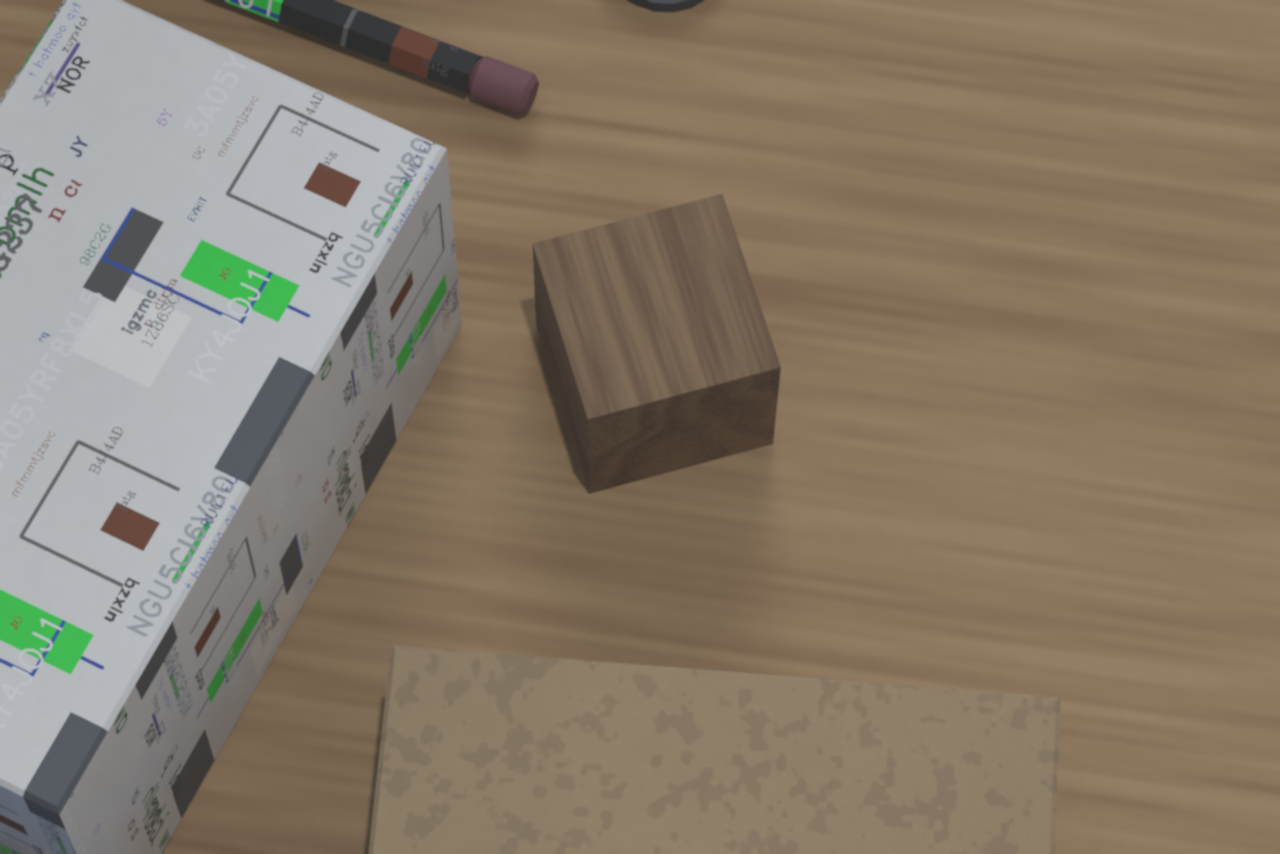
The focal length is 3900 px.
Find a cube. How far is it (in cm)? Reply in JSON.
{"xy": [656, 343], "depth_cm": 64.6}
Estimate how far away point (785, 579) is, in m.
0.67
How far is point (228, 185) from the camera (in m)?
0.62
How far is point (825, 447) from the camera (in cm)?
67.5
